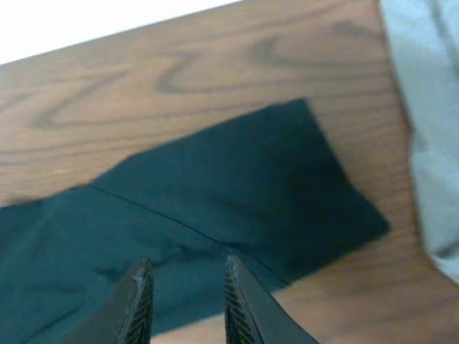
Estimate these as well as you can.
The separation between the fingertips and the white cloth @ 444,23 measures 27.4 centimeters.
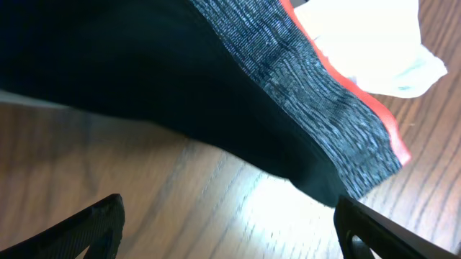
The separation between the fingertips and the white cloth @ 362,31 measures 12.4 centimeters.
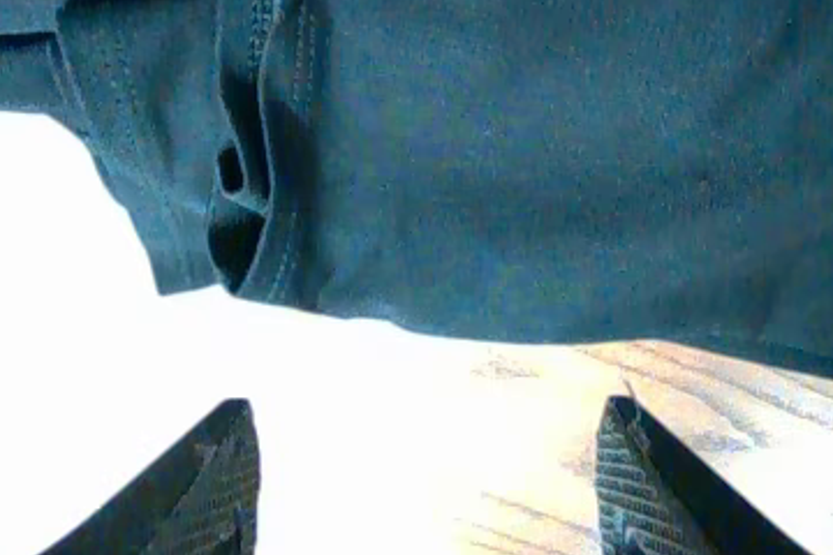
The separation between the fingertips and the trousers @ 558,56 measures 9.6 centimeters.
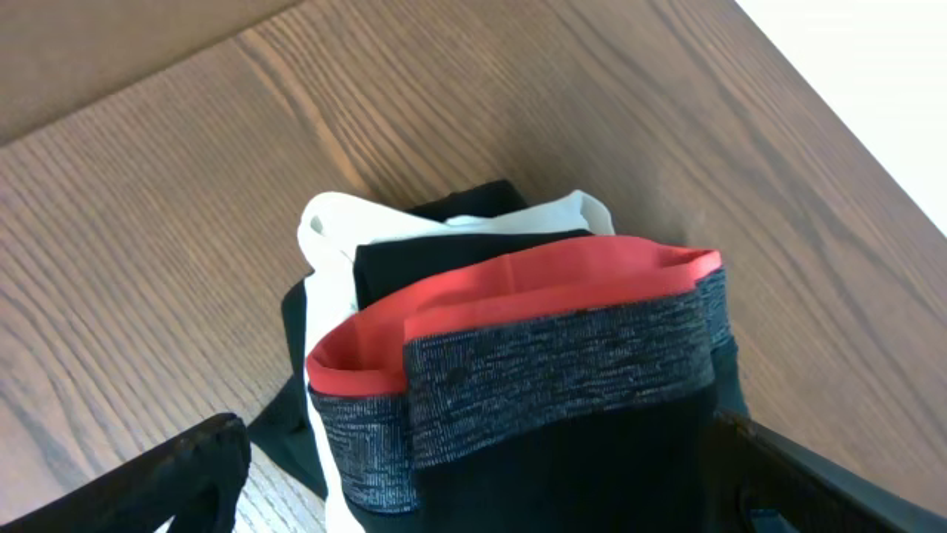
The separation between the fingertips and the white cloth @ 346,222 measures 12.0 centimeters.
